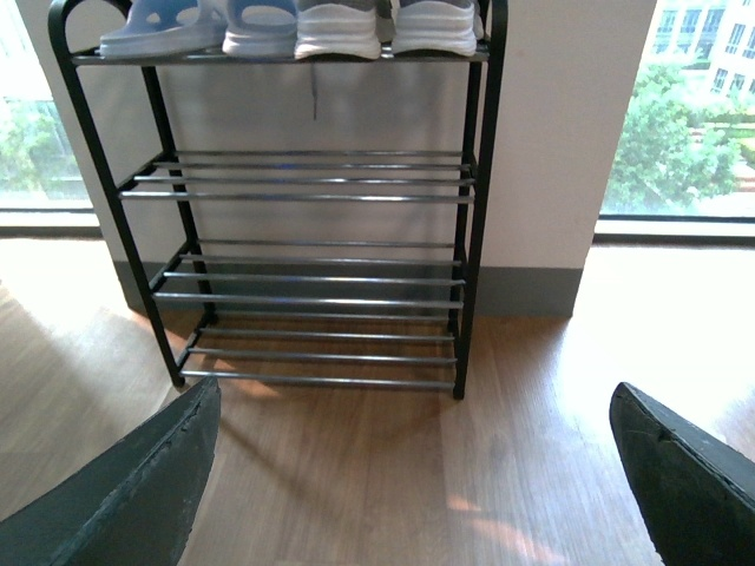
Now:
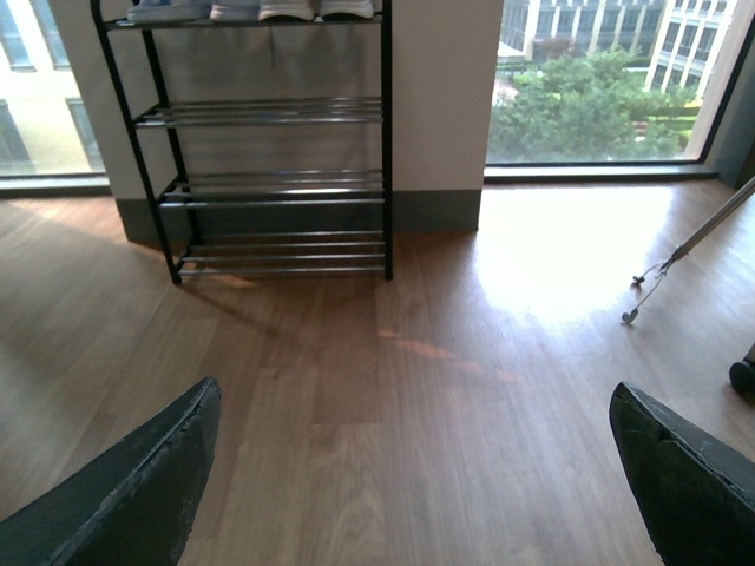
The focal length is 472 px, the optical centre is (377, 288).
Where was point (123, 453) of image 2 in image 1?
on the gripper
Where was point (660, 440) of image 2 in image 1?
on the gripper
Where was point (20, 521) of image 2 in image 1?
on the gripper
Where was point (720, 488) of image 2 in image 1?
on the gripper
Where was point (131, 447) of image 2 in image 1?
on the gripper
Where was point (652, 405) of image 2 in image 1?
on the gripper
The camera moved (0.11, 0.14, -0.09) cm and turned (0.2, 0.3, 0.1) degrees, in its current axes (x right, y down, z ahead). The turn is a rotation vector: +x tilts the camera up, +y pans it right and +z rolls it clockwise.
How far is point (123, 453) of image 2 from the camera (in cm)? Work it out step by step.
Same point in image 1: it moves with the camera, so can't triangulate
Depth ≈ 7.3 cm
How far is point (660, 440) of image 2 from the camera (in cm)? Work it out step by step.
Same point in image 1: it moves with the camera, so can't triangulate
Depth ≈ 8.2 cm
